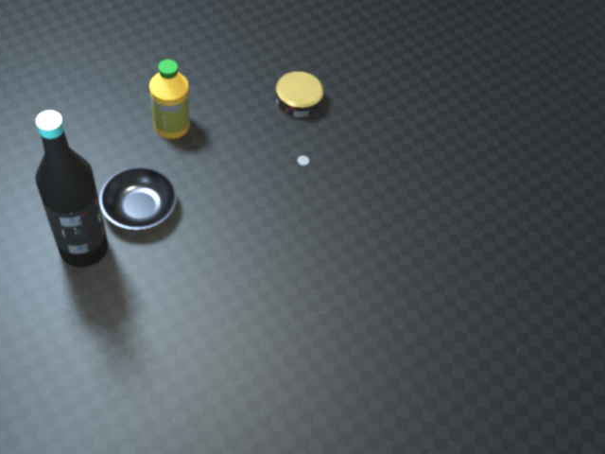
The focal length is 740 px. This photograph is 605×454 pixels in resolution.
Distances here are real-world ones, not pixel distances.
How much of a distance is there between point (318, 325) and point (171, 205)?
0.303 m

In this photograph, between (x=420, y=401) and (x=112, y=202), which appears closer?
(x=420, y=401)

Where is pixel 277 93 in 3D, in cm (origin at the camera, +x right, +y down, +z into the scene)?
(-4.5, -23.8, 132.2)

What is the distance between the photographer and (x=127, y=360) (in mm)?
1059

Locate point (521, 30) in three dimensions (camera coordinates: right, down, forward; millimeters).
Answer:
(444, -398, 1523)

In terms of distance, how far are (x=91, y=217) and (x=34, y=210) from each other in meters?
0.188

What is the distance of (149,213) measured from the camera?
119.1cm

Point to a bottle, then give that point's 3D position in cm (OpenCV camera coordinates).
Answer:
[169,101], at (-21.6, -20.3, 120.2)

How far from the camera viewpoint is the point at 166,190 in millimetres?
1205

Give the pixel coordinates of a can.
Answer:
(299,94)

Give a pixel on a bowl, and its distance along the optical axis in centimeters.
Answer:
(138,198), 120.4 centimeters

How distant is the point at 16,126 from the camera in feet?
4.133

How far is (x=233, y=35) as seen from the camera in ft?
4.694

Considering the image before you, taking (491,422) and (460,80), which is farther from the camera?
(460,80)

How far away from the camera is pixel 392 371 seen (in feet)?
3.597

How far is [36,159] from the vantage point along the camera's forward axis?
4.029ft

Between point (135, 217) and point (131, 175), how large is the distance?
7.4 cm

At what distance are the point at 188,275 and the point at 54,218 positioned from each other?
22.5 centimetres

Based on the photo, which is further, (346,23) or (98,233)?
(346,23)

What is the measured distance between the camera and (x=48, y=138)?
0.905m
